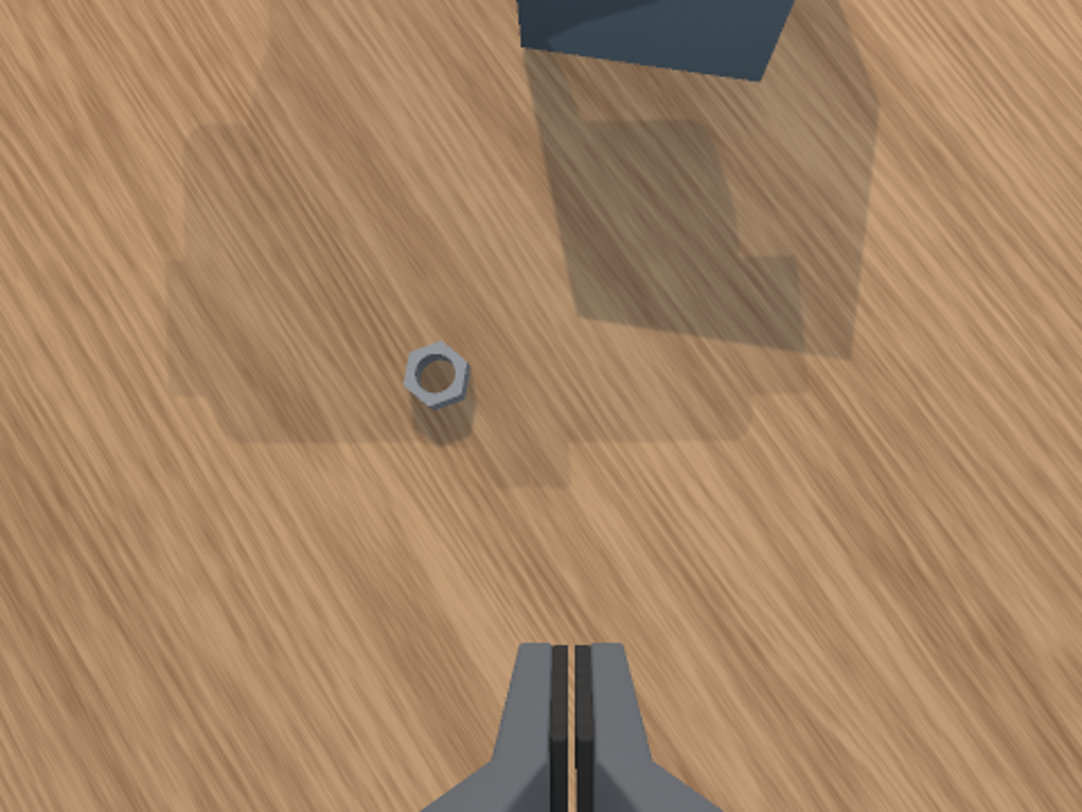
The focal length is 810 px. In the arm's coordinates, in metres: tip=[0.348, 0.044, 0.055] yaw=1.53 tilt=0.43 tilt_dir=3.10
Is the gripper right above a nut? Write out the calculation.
Nut: pixel (436, 355)
Spot straight below the gripper: (571, 645)
Offset right in the picture: about -0.031 m
Offset up in the picture: about 0.062 m
Picture right, in the arm's axes = (cos(yaw), sin(yaw)) = (cos(1.53), sin(1.53)) = (0.041, 0.999)
Picture up, in the arm's axes = (-sin(yaw), cos(yaw)) = (-0.999, 0.041)
Move = offset right * picture right + offset up * picture up = -0.031 * (0.041, 0.999) + 0.062 * (-0.999, 0.041) = (-0.063, -0.028) m
Goal = tip + move = (0.348, 0.044) + (-0.063, -0.028) = (0.285, 0.016) m
Distance to move = sqrt((-0.063)^2 + (-0.028)^2) = 0.069 m
Lined up (within 0.02 m)? 0.069 >= 0.02, so no
